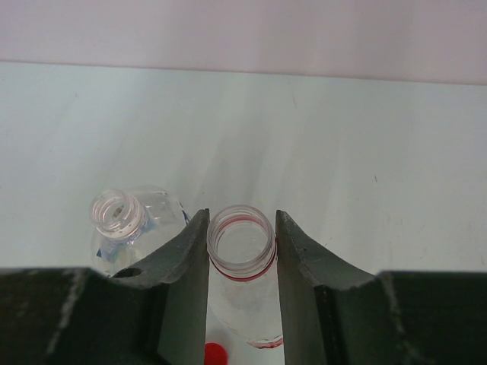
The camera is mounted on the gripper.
With x forward, y right, z down as the camera axes, give the position of the bottle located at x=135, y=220 relative to the gripper's fingertips in centimetres.
(4.1, -7.0, 0.6)
